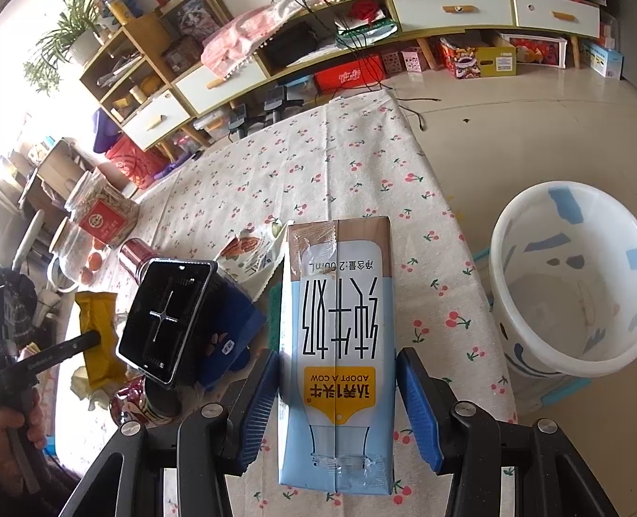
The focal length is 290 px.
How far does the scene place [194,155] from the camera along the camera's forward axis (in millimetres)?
1292

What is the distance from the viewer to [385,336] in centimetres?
10.3

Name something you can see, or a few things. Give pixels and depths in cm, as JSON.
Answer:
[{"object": "bucket", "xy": [576, 280], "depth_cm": 26.8}, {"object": "milk carton", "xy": [337, 350], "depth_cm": 10.3}]

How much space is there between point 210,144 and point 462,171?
3.829ft

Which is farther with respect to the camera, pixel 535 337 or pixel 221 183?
pixel 221 183

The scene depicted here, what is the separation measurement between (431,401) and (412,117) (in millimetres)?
926

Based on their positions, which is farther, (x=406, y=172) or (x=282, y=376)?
(x=406, y=172)

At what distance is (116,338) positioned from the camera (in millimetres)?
279

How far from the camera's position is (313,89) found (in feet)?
3.50

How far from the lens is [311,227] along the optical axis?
0.13 metres

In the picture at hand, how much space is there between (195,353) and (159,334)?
1.86 inches

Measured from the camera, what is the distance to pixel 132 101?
3.375 ft

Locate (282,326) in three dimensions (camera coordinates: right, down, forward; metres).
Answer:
(-0.015, 0.027, 0.114)

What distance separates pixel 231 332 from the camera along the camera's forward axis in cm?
23.4

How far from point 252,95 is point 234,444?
1300 millimetres

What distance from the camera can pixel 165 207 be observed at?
0.44 m

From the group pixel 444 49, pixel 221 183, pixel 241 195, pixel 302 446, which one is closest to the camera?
pixel 302 446

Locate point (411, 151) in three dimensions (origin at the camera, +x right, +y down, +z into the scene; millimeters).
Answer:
(100, -119, 290)
